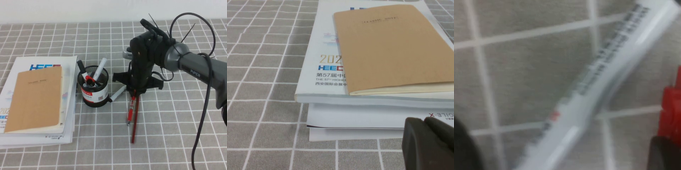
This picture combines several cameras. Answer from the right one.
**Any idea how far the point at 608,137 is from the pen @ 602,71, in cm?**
3.6 cm

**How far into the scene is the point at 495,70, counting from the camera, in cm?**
13.5 cm

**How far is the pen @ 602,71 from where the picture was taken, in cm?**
11.6 cm

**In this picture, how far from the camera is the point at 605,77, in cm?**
11.6 cm

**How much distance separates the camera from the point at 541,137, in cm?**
12.3 cm

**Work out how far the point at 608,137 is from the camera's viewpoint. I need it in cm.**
13.7 cm

